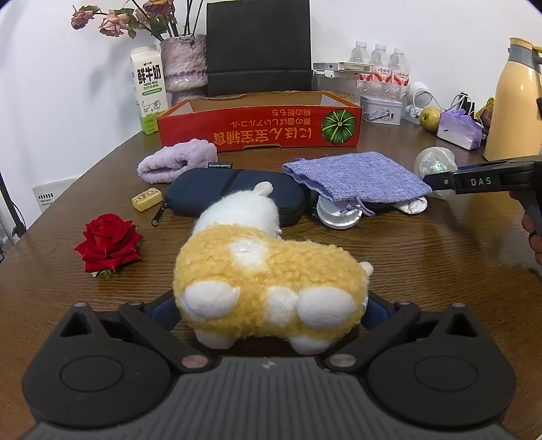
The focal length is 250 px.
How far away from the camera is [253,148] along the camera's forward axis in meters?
0.39

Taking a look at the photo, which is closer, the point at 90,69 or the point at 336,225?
the point at 336,225

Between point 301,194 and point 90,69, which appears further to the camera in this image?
point 90,69

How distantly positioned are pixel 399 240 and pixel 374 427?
19.2 cm

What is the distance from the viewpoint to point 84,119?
655 millimetres

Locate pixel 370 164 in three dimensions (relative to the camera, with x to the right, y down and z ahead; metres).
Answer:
(0.113, -0.068, 0.263)

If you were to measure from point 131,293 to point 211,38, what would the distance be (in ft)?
1.94

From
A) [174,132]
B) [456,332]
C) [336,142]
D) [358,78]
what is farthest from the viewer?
[358,78]

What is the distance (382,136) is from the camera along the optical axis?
1.534 feet

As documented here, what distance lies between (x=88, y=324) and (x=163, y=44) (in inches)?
25.76

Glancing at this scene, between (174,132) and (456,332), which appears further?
(174,132)

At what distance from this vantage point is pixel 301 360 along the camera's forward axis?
60 millimetres

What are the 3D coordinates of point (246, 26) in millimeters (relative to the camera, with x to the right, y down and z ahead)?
(-57, -470, 461)

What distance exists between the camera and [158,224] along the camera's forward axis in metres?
0.23

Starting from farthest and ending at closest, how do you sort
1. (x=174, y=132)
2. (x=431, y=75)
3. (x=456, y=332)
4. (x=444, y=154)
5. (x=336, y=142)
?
1. (x=431, y=75)
2. (x=336, y=142)
3. (x=174, y=132)
4. (x=444, y=154)
5. (x=456, y=332)

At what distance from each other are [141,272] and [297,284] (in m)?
0.14

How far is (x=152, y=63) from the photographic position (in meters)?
0.46

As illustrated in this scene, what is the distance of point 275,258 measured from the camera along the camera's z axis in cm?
10.7

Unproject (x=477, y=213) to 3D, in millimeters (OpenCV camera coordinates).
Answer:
(252, -14, 230)

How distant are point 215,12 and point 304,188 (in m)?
0.55

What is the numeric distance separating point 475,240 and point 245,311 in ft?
0.78

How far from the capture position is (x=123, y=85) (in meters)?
0.61

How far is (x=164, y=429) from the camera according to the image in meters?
0.03
